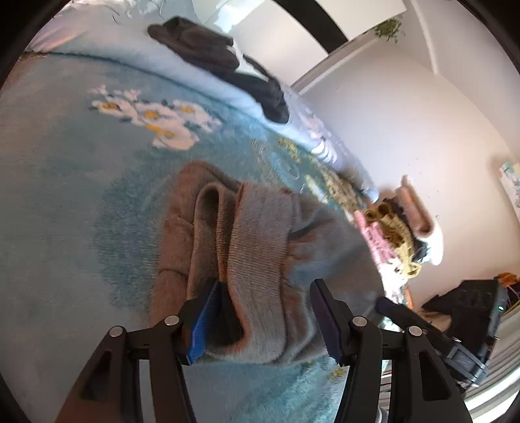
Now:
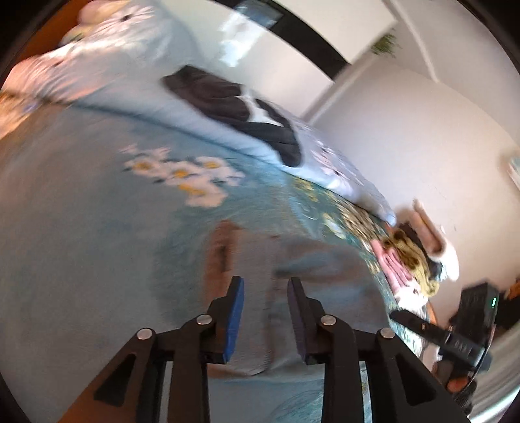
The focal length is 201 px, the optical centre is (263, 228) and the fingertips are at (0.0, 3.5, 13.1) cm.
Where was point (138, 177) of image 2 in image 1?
[103, 115]
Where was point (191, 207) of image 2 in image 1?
[157, 148]
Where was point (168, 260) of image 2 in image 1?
[118, 204]
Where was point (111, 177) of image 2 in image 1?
[74, 115]
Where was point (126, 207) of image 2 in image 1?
[83, 144]
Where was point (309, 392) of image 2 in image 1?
[285, 376]
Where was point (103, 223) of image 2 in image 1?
[54, 162]
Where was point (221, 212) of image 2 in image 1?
[191, 156]
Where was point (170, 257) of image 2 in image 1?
[121, 200]
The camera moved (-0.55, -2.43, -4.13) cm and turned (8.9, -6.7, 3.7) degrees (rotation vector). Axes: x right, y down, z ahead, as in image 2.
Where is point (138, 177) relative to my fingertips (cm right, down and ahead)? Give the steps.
Match in image 1: (103, 115)
Lens distortion: too large to triangulate
Estimated depth ≈ 23.3 cm
Right of the camera ≈ -17.4 cm
Down from the camera ≈ -7.1 cm
Offset = (right, down, depth) - fingertips = (-17.4, -7.1, 23.3) - (0.0, 3.5, 13.1) = (-17.4, -10.6, 10.2) cm
Between the fingers? no
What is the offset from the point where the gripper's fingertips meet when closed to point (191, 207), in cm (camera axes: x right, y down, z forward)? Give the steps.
Match in image 1: (157, 148)
Lens distortion: too large to triangulate
Estimated depth ≈ 25.8 cm
Right of the camera ≈ -9.7 cm
Down from the camera ≈ -2.9 cm
Offset = (right, down, depth) - fingertips = (-9.7, -2.9, 25.8) - (0.0, 3.5, 13.1) = (-9.7, -6.4, 12.7) cm
Between the fingers? no
